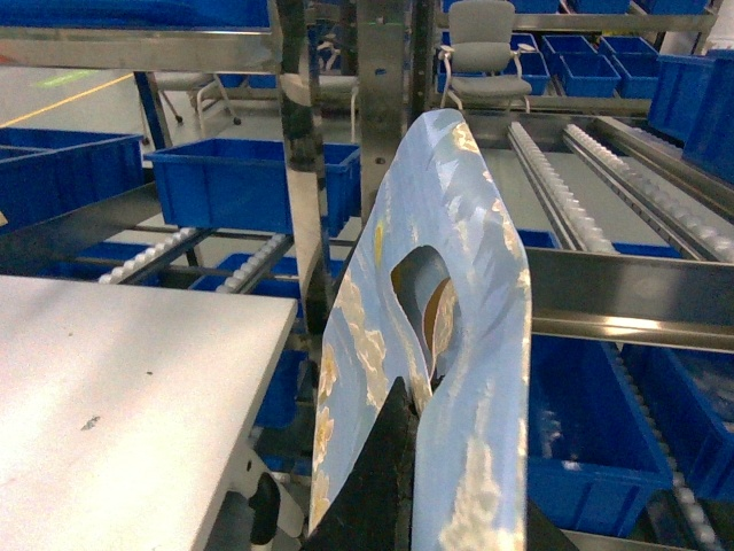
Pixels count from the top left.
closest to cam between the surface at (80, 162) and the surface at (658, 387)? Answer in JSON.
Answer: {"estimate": "surface at (658, 387)"}
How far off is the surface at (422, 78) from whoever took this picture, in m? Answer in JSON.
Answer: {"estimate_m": 1.047}
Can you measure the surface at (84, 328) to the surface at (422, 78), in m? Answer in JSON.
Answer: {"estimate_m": 0.846}
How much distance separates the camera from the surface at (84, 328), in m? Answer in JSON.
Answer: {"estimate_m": 0.599}
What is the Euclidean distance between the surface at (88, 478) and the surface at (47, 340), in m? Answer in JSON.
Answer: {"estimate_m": 0.247}
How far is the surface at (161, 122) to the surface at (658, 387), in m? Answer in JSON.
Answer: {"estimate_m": 1.395}
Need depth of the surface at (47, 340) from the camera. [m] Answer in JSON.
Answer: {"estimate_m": 0.582}
